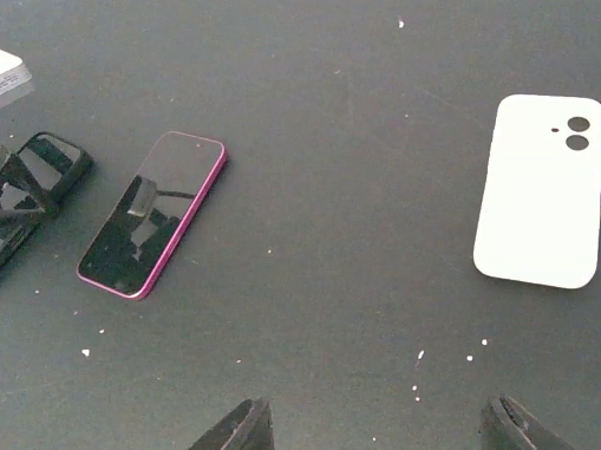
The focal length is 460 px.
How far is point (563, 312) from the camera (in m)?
0.288
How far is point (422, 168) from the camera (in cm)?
35.3
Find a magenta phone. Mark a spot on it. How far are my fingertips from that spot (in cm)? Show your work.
Where the fingertips would meet: pixel (377, 422), depth: about 9.6 cm
Magenta phone: pixel (128, 254), depth: about 36.7 cm
Ahead = object depth - fingertip depth = 36.7 - 9.6 = 27.1 cm
Right of the fingertips: about -19.1 cm
Down from the fingertips: about -3.9 cm
Total distance = sqrt(ahead^2 + right^2 + down^2) = sqrt(27.1^2 + (-19.1)^2 + (-3.9)^2) = 33.4 cm
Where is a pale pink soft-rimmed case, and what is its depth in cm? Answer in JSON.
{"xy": [164, 256], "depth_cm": 35.7}
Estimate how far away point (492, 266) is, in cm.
30.6
